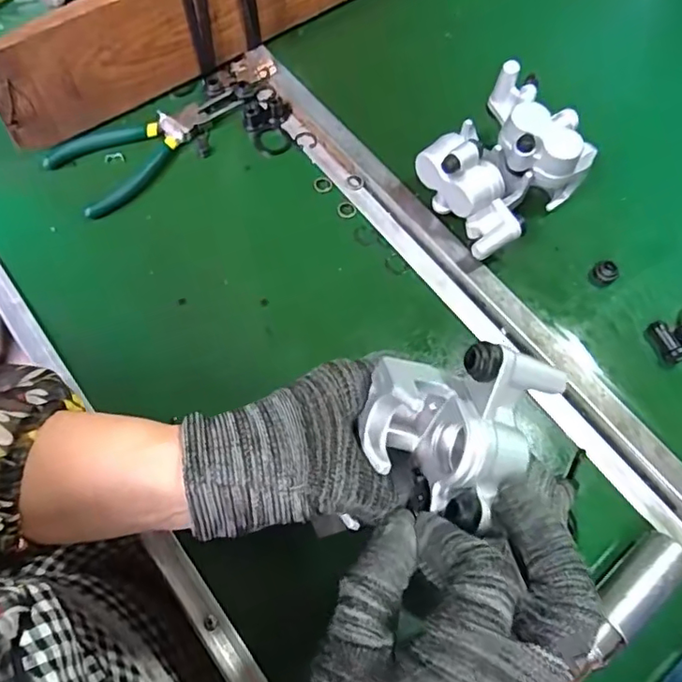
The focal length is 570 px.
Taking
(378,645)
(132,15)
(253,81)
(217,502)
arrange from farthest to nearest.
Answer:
(253,81)
(132,15)
(217,502)
(378,645)

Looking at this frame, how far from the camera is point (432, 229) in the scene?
0.451 meters

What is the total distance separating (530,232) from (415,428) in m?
0.258

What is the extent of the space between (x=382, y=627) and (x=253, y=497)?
0.229 feet

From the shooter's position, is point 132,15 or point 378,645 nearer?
point 378,645

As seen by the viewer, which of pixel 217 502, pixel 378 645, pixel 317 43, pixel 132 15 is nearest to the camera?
pixel 378 645

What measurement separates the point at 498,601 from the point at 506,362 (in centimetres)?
9.5

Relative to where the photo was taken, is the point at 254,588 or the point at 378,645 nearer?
the point at 378,645

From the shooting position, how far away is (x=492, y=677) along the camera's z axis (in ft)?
0.602

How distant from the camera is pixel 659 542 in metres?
0.348

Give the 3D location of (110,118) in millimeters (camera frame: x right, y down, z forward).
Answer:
(-193, -186, 472)

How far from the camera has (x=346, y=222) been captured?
18.05 inches

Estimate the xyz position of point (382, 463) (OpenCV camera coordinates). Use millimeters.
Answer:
(18, 53, 244)

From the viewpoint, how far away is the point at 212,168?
47.3cm

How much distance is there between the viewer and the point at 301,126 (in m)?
0.493

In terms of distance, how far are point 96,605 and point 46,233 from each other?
0.269 m

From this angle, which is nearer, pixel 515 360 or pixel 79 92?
pixel 515 360

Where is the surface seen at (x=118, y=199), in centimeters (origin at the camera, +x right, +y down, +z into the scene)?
(-17.4, -11.1, 44.3)

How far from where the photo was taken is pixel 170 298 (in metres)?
0.417

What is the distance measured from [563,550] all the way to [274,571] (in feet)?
1.394

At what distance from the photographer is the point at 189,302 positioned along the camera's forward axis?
0.418 meters

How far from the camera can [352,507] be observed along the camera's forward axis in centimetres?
23.9

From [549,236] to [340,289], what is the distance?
180mm
